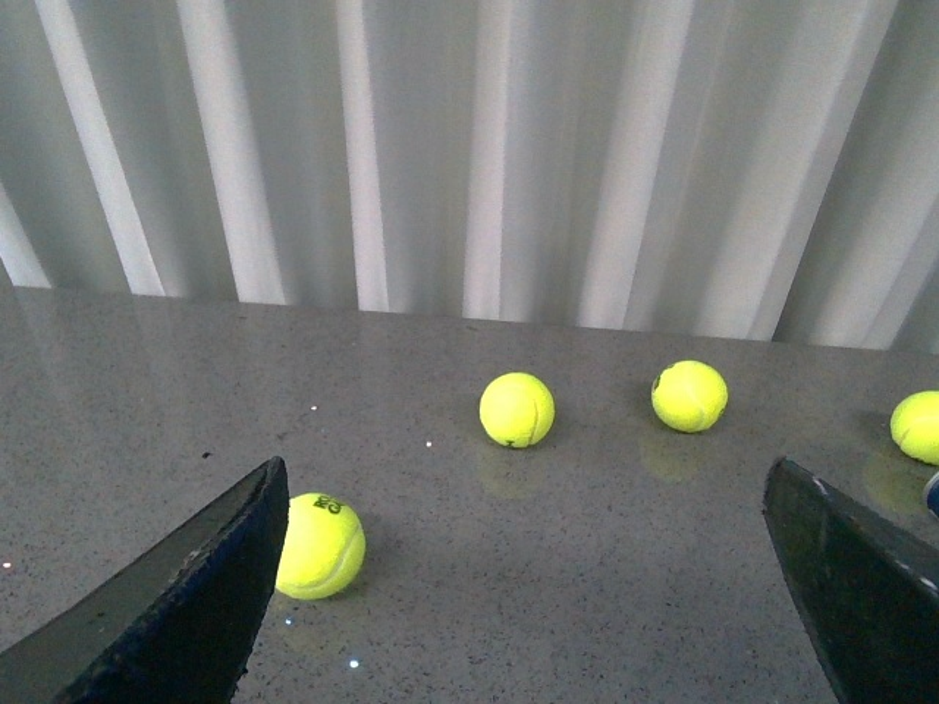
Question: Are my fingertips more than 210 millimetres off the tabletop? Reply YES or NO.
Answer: YES

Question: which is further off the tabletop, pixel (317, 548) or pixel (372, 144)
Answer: pixel (372, 144)

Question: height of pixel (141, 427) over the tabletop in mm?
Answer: 0

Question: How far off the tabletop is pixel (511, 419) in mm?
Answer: 41

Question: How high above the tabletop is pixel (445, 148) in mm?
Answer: 204

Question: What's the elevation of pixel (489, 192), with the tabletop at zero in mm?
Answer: 165

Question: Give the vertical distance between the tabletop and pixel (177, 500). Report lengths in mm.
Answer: 0

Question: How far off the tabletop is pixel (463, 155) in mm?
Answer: 200

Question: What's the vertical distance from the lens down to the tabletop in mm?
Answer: 342

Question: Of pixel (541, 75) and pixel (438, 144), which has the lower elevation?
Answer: pixel (438, 144)

